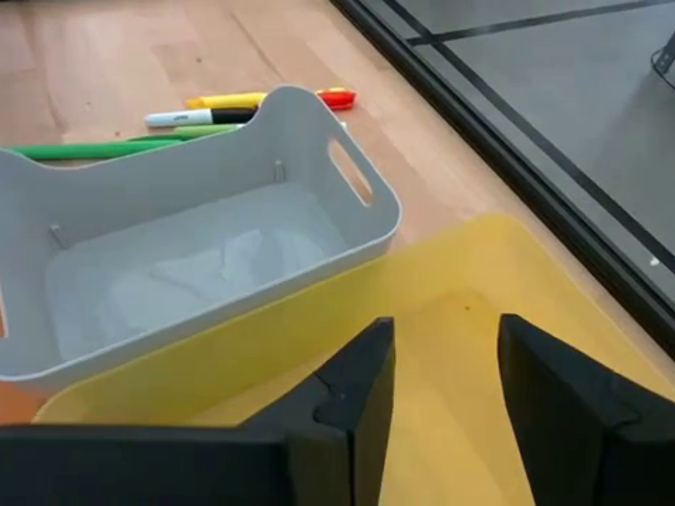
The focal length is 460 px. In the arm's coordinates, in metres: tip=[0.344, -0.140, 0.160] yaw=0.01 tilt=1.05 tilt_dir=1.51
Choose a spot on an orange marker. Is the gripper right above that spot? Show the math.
Orange marker: at (338, 97)
Where the gripper would land: (383, 489)
Gap right in the picture ≈ -0.050 m
Gap up in the picture ≈ 0.314 m
Picture right, in the arm's axes = (cos(yaw), sin(yaw)) = (cos(0.01), sin(0.01)) = (1.000, 0.010)
Picture up, in the arm's axes = (-sin(yaw), cos(yaw)) = (-0.010, 1.000)
Move = gap right * picture right + gap up * picture up = -0.050 * (1.000, 0.010) + 0.314 * (-0.010, 1.000) = (-0.053, 0.314) m
New position = tip + move = (0.344, -0.140) + (-0.053, 0.314) = (0.291, 0.174) m
Distance to move = sqrt((-0.053)^2 + 0.314^2) = 0.318 m
Lined up (within 0.02 m)? 0.318 >= 0.02, so no
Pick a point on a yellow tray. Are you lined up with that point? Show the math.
Yellow tray: at (478, 273)
Where the gripper would land: (383, 489)
Gap right in the picture ≈ 0.059 m
Gap up in the picture ≈ 0.128 m
Picture right, in the arm's axes = (cos(yaw), sin(yaw)) = (cos(0.01), sin(0.01)) = (1.000, 0.010)
Picture up, in the arm's axes = (-sin(yaw), cos(yaw)) = (-0.010, 1.000)
Move = gap right * picture right + gap up * picture up = 0.059 * (1.000, 0.010) + 0.128 * (-0.010, 1.000) = (0.058, 0.129) m
New position = tip + move = (0.344, -0.140) + (0.058, 0.129) = (0.402, -0.011) m
Distance to move = sqrt(0.058^2 + 0.129^2) = 0.141 m
Lined up (within 0.02 m)? 0.141 >= 0.02, so no
